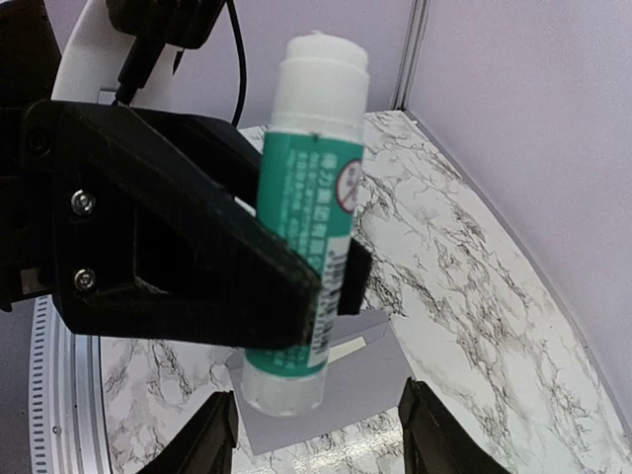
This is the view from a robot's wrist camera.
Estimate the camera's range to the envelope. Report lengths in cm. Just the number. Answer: 39.1
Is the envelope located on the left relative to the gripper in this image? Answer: no
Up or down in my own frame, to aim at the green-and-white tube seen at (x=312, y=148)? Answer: up
